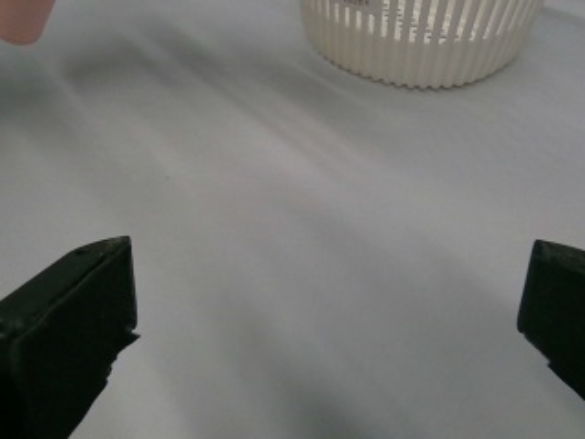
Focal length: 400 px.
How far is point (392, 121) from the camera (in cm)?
22.6
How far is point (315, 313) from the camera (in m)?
0.162
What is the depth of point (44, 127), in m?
0.254
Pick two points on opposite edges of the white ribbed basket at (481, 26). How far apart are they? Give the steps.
Physical span ≈ 12.3 cm
Edges: (315, 43), (521, 43)
Span in the image = 521 - 315 = 206 px
